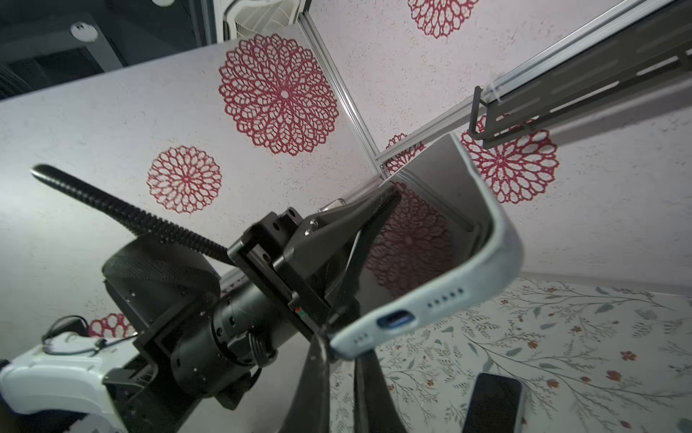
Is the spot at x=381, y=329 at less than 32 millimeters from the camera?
No
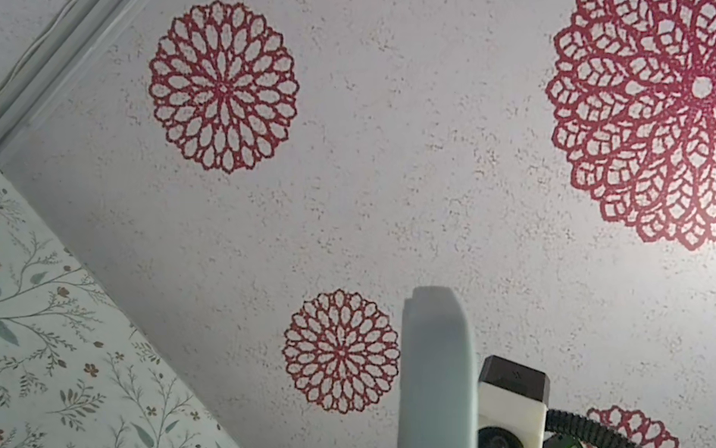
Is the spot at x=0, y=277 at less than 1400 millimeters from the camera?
Yes
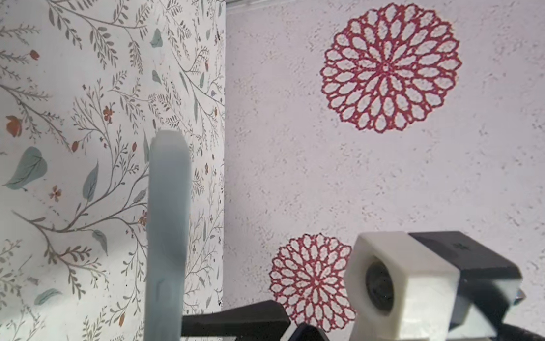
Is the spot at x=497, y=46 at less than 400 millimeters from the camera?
No
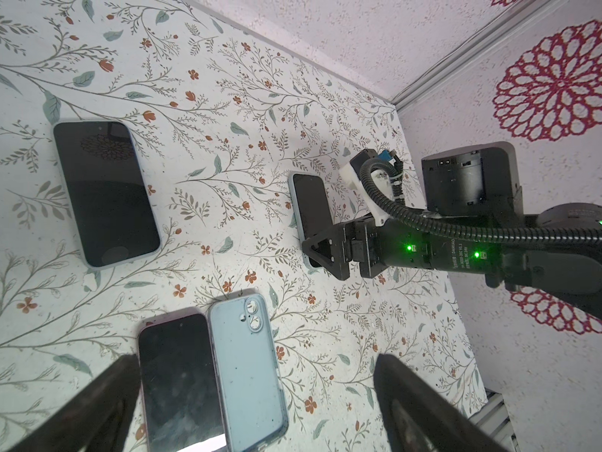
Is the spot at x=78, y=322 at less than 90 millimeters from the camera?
No
